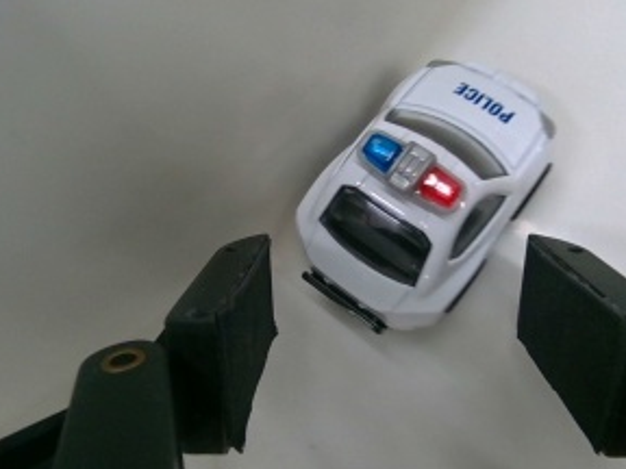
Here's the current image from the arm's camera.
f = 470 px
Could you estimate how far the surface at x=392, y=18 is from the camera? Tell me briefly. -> Estimated at 10.6 centimeters.
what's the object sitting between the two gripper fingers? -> a white toy police car
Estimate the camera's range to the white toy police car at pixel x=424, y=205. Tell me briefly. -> Maybe 8.8 centimeters.
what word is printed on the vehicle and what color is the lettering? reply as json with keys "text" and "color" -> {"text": "POLICE", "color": "blue"}
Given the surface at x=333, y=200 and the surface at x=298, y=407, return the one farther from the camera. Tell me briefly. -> The surface at x=298, y=407 is deeper.
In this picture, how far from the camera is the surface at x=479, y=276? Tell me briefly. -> It's about 11.7 centimeters away.
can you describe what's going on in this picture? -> a small white toy police car with blue and red roof lights sits on a plain pale surface. two black gripper fingers come in from the left and right, with the car between them. nothing else is on the surface.
